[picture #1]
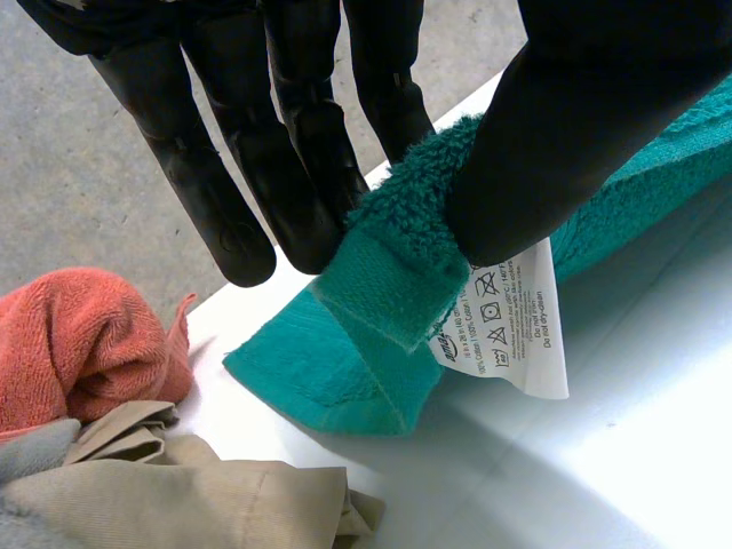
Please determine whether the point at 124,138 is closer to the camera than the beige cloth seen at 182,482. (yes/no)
No
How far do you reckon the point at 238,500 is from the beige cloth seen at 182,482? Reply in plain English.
The estimated distance from the beige cloth seen at 182,482 to the point at 238,500 is 2.1 centimeters.
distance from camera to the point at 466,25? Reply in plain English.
The point at 466,25 lies at roughly 78.1 centimeters from the camera.
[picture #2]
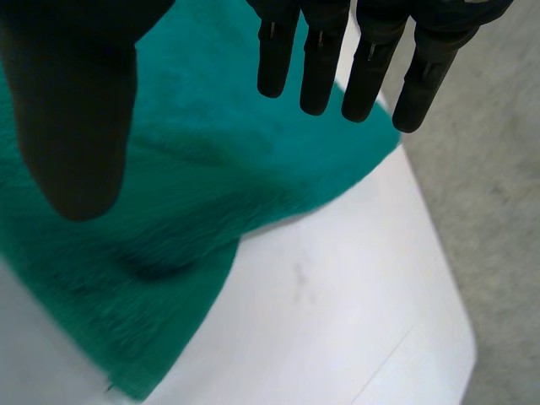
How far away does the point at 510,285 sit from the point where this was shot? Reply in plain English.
The point at 510,285 sits 50.6 centimeters from the camera.
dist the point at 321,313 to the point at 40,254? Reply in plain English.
Taking depth into account, the point at 321,313 and the point at 40,254 are 20.7 centimeters apart.
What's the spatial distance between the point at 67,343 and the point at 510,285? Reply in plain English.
The distance separating the point at 67,343 and the point at 510,285 is roughly 59.0 centimeters.
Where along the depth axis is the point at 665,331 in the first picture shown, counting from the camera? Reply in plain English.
Measured from the camera, the point at 665,331 in the first picture shown is 19.0 centimeters away.
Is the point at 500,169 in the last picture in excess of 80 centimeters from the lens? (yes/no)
No
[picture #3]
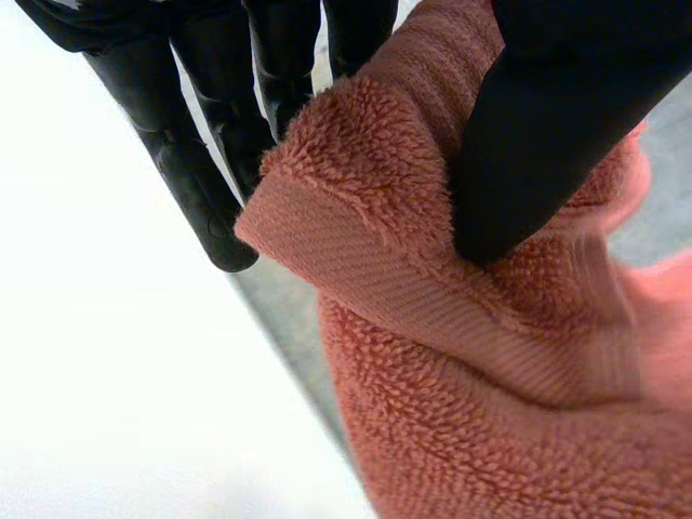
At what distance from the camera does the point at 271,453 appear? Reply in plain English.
Looking through the camera, the point at 271,453 is about 46.3 centimeters away.
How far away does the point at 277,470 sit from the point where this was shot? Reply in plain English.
The range from the camera to the point at 277,470 is 45.6 centimeters.
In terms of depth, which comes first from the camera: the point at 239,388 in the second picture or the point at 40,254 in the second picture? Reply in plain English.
The point at 239,388 in the second picture and the point at 40,254 in the second picture differ in depth, and the closer of them is the point at 40,254 in the second picture.
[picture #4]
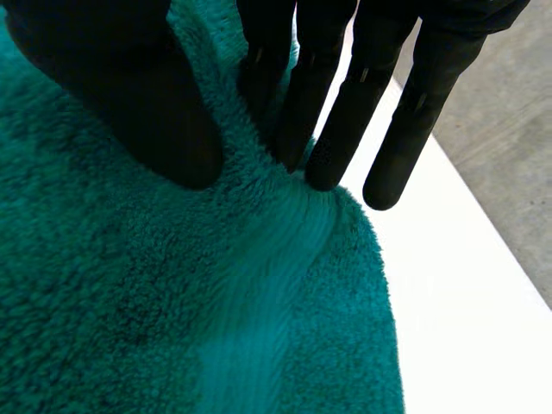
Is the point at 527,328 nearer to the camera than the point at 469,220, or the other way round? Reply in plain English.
Measured from the camera, the closer of the point at 469,220 and the point at 527,328 is the point at 527,328.
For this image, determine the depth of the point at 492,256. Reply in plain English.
The point at 492,256 sits 41.5 centimeters from the camera.
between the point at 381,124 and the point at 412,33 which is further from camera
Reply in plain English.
Out of the point at 381,124 and the point at 412,33, the one further from the camera is the point at 412,33.
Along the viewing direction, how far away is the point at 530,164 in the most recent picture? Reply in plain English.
Looking through the camera, the point at 530,164 in the most recent picture is about 46.6 centimeters away.
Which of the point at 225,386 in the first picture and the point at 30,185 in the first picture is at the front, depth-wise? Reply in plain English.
Weighing the point at 225,386 in the first picture against the point at 30,185 in the first picture for camera distance, the nearer is the point at 225,386 in the first picture.
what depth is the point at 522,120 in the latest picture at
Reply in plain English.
The image puts the point at 522,120 in the latest picture at a depth of 47.7 centimeters.
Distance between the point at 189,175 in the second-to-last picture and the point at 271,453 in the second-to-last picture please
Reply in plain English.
Taking depth into account, the point at 189,175 in the second-to-last picture and the point at 271,453 in the second-to-last picture are 41.9 centimeters apart.
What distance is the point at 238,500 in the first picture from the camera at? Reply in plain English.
The distance between the lens and the point at 238,500 in the first picture is 16.1 centimeters.
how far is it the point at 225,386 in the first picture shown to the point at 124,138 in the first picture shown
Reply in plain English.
The direct distance between the point at 225,386 in the first picture shown and the point at 124,138 in the first picture shown works out to 38.5 centimeters.
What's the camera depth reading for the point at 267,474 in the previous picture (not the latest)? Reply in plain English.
The point at 267,474 in the previous picture (not the latest) has a depth from the camera of 45.0 centimeters.
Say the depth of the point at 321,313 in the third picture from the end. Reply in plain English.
Looking through the camera, the point at 321,313 in the third picture from the end is about 27.7 centimeters away.
